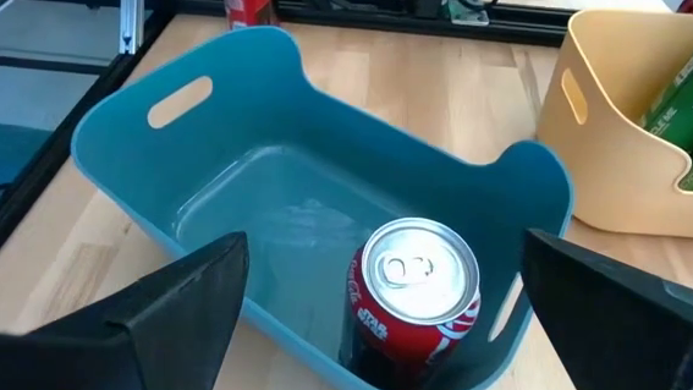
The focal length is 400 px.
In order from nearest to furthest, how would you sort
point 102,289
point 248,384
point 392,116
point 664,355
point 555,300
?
point 664,355 < point 555,300 < point 248,384 < point 102,289 < point 392,116

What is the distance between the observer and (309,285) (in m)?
0.304

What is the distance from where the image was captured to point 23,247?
32.0 centimetres

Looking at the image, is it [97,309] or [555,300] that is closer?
[97,309]

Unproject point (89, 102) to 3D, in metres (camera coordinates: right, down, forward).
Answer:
(-0.279, -0.101, 0.426)

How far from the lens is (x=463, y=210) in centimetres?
30.7

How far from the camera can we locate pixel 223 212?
343 millimetres

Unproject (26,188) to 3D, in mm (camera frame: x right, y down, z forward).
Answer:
(-283, -5, 348)

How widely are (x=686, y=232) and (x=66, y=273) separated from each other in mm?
507

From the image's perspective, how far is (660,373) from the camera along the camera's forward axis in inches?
2.56

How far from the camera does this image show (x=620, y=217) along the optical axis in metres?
0.321

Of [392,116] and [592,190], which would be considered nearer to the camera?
[592,190]

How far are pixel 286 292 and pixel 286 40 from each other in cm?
20.2

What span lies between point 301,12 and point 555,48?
0.357 m

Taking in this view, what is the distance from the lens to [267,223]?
0.339 m

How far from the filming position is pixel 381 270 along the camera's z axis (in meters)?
0.182

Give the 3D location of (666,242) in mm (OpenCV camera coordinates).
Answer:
(282, 42, 343)

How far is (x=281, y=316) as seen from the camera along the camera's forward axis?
288mm

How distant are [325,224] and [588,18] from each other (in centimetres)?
30.2

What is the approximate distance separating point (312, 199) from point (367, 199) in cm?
5.0

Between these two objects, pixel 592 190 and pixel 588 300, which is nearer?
pixel 588 300

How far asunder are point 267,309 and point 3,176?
28.4 cm

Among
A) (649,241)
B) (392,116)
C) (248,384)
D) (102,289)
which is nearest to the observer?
(248,384)
